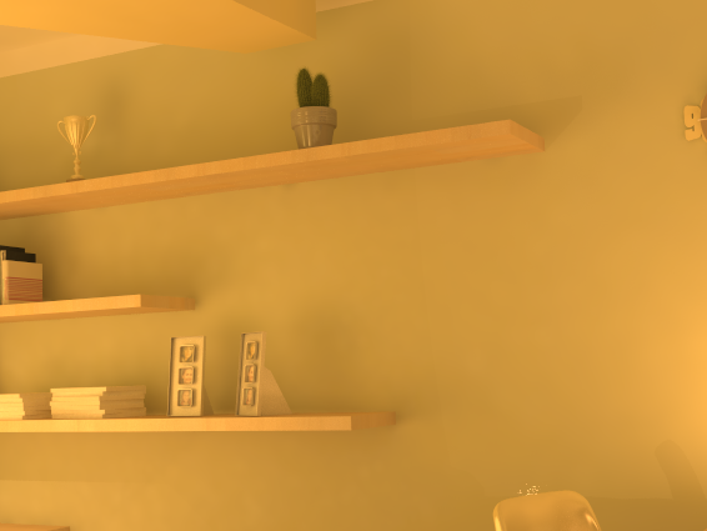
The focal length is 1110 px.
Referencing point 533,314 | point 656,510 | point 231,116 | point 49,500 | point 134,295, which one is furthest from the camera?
point 49,500

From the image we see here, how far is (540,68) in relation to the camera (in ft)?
10.9

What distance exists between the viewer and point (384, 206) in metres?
3.53

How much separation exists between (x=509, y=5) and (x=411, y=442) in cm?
137

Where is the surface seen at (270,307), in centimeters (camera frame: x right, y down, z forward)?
(-28, 14, 370)

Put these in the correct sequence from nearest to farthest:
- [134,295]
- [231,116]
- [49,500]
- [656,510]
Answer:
1. [656,510]
2. [134,295]
3. [231,116]
4. [49,500]

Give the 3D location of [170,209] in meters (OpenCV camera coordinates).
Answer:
(-0.65, -0.20, 3.92)

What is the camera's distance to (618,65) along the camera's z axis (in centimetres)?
321

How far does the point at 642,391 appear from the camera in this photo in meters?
3.11

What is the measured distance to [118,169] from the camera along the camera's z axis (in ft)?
13.3

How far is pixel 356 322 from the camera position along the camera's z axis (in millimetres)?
3544

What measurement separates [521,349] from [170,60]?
1.66m

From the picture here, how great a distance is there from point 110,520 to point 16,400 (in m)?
0.55

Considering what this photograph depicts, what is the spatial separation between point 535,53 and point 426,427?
1.18 meters

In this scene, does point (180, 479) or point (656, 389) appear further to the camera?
point (180, 479)

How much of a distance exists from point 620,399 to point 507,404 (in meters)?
0.34

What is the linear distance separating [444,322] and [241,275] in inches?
30.0

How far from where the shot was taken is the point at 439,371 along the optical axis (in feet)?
11.2

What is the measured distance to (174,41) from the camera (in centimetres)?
348

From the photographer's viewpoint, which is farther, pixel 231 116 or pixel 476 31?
pixel 231 116

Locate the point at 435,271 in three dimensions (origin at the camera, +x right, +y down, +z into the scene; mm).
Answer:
(253, 20, 3430)

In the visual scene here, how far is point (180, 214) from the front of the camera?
12.8 feet

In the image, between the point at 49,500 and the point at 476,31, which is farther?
the point at 49,500
